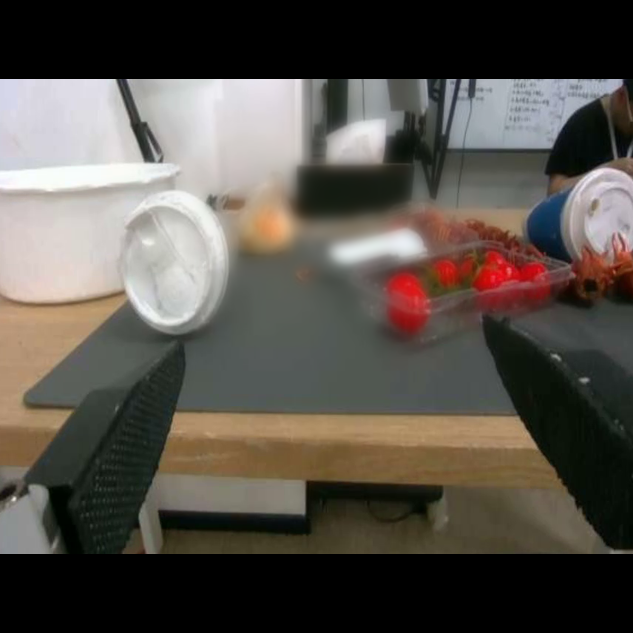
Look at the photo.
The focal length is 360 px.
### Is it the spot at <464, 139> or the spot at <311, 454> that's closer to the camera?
the spot at <311, 454>

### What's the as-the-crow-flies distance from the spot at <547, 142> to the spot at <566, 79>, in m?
about 0.295 m

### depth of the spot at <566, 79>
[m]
about 2.355 m

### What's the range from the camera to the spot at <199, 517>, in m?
about 1.127 m

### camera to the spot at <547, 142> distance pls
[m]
about 2.482 m

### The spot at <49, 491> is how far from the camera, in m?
about 0.063 m

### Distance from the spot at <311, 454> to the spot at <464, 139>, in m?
about 2.669 m

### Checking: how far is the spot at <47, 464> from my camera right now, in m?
about 0.069 m

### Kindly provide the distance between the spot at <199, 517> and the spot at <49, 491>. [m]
about 1.200 m

